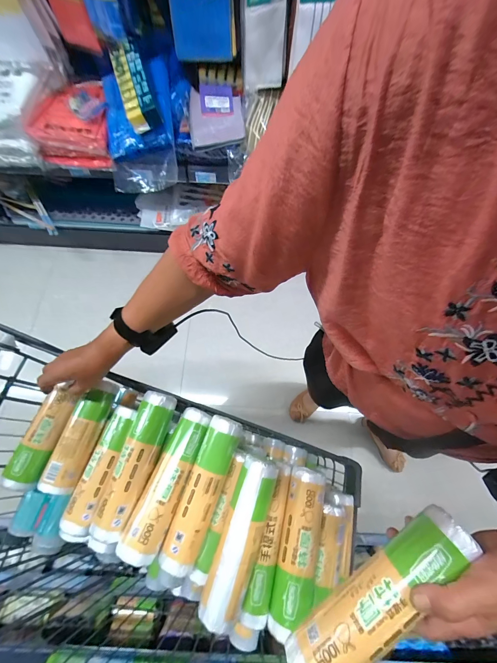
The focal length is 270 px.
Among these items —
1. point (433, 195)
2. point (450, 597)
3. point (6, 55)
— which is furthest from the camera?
point (6, 55)

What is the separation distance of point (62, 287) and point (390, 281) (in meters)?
2.04

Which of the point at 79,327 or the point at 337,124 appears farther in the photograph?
the point at 79,327

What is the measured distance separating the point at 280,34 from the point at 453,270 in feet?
3.84

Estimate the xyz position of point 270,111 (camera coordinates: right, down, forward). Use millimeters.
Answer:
(81, -831, 1027)

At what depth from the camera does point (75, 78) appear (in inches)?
46.60

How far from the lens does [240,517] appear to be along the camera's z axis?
406 mm

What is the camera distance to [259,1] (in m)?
0.79

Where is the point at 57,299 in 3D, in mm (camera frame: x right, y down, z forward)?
(-1301, -221, 1852)

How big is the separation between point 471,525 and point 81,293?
224.8 cm

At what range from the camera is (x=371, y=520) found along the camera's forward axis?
1.08 meters

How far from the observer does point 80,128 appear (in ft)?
3.25

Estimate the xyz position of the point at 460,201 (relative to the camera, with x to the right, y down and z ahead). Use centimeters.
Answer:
(11.6, -7.1, 14.9)

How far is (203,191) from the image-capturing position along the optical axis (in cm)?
134.2

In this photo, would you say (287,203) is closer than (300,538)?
Yes

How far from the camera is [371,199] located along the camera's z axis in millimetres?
176

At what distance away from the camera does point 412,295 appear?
0.20 m

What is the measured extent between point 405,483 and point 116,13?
6.310 feet

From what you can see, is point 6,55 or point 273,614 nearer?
point 273,614

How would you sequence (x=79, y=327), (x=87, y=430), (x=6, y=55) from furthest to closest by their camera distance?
(x=79, y=327)
(x=6, y=55)
(x=87, y=430)

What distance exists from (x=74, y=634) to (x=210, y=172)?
138.3 centimetres

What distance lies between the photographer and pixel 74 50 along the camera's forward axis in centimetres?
103.8

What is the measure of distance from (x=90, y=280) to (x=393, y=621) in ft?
6.22
